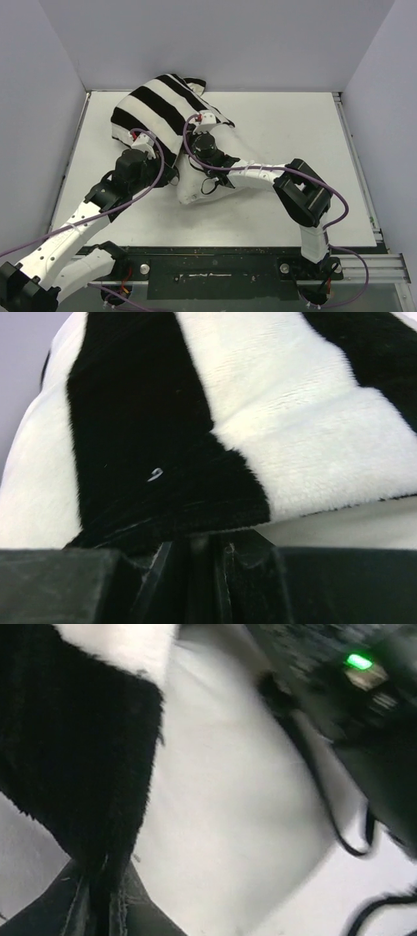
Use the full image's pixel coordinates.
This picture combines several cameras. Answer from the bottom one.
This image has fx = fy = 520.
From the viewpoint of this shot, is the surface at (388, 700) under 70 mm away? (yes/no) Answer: No
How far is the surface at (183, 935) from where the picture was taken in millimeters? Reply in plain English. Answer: It's about 85 mm away.
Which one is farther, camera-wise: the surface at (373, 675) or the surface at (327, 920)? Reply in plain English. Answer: My answer is the surface at (327, 920).
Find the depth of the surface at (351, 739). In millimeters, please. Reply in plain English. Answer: 166 mm from the camera.
